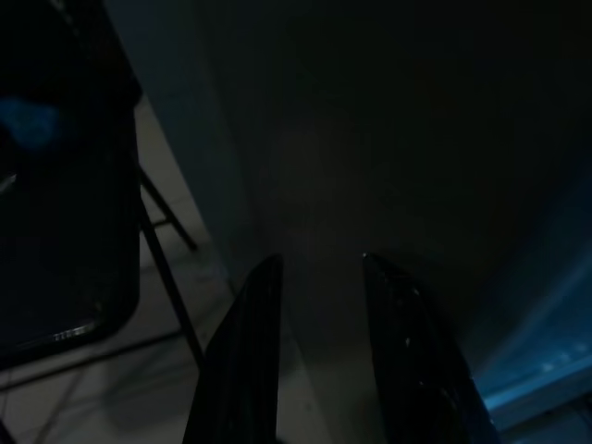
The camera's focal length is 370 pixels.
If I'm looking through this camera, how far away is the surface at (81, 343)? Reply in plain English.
Along the camera's viewing axis, the surface at (81, 343) is 55.1cm out.

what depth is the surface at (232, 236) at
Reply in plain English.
The surface at (232, 236) is at a depth of 87.0cm.

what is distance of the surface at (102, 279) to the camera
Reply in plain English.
Measured from the camera, the surface at (102, 279) is 60.6cm away.

